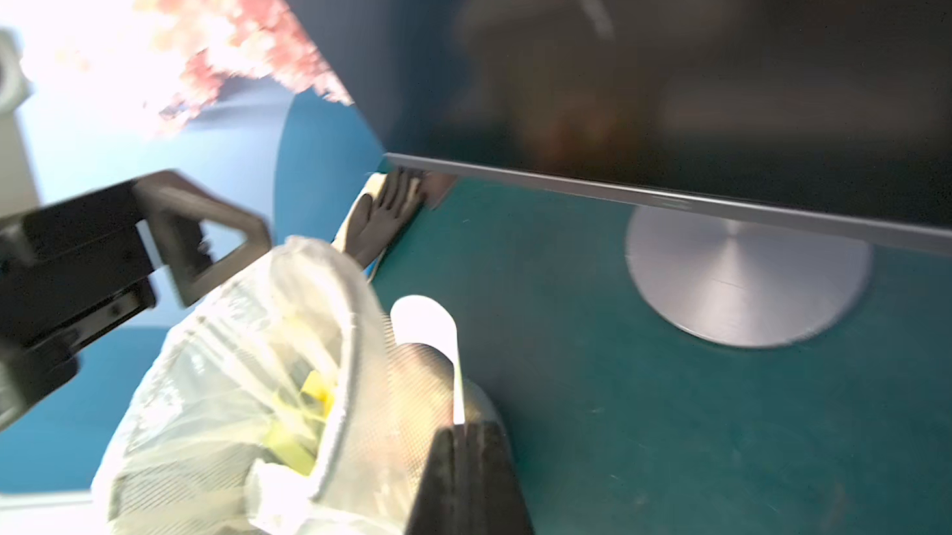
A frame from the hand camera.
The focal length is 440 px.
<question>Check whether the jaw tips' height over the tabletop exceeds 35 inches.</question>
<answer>no</answer>
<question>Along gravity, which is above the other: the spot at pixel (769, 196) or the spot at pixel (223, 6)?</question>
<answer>the spot at pixel (223, 6)</answer>
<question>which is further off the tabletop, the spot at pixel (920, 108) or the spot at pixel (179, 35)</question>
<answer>the spot at pixel (179, 35)</answer>
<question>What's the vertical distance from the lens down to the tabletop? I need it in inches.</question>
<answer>18.1 inches</answer>
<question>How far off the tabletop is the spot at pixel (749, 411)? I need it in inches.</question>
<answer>0.0 inches</answer>
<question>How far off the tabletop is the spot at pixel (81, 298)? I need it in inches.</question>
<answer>15.9 inches</answer>
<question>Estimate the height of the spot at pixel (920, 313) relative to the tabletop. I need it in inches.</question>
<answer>0.0 inches</answer>
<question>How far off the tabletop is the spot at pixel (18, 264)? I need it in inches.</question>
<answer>16.9 inches</answer>
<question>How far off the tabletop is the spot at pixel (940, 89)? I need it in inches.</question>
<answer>10.5 inches</answer>
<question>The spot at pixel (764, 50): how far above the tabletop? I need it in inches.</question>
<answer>11.3 inches</answer>
